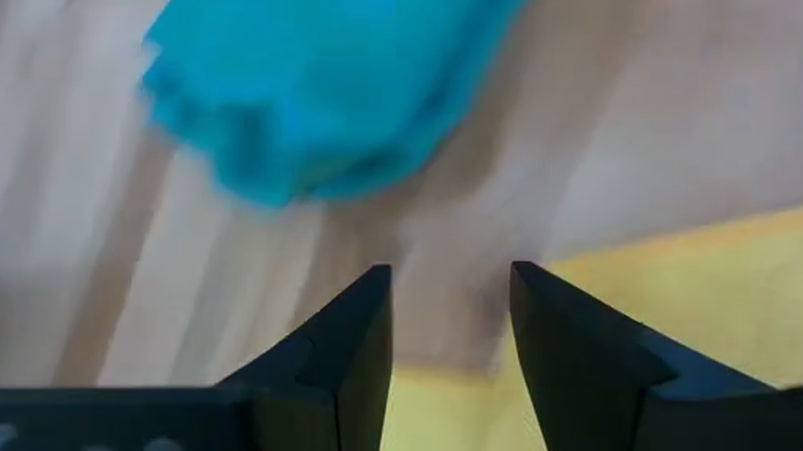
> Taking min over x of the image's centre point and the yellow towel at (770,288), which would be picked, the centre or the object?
the centre
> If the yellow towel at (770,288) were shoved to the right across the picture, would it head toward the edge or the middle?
the edge
